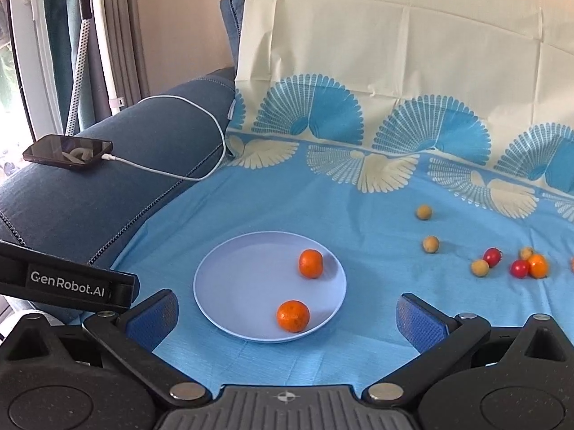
> To get rid of the black phone with a single half-width crop, which side should I cut away, right or left?
left
> Would the black phone get closer to the centre if the camera's view shifted right?
no
> Using a depth slice that isolates whichever of the garment steamer and the black phone is nearer, would the slice contain the black phone?
yes
> To centre the garment steamer in a zoomed-in view, which direction should the view window pan, right or left?
left
